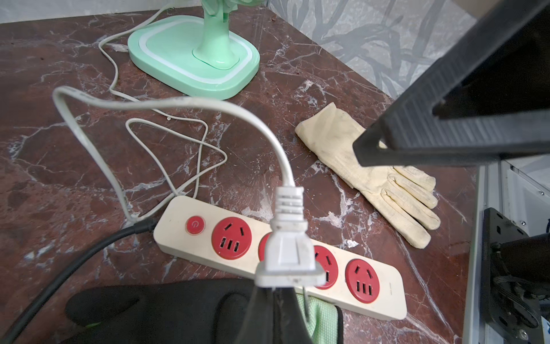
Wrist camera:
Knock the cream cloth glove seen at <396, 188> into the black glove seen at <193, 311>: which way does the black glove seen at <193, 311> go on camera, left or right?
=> left
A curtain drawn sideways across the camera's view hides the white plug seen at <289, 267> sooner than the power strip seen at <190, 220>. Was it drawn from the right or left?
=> right
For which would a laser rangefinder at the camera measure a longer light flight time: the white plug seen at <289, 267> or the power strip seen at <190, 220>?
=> the power strip
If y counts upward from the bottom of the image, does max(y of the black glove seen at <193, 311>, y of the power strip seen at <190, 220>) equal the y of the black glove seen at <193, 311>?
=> no
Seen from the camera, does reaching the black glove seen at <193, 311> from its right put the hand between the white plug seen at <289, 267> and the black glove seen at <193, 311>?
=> yes
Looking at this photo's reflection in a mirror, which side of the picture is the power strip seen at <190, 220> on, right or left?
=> right
